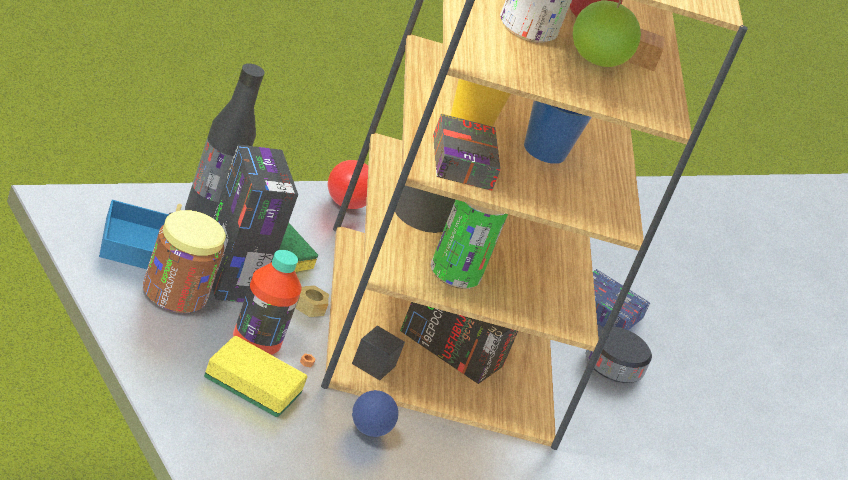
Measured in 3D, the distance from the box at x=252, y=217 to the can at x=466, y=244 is 1 foot.
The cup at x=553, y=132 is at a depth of 10 feet.
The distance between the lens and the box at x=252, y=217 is 10 feet.
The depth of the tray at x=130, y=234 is 10 feet.
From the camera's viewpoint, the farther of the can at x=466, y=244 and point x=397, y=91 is point x=397, y=91.
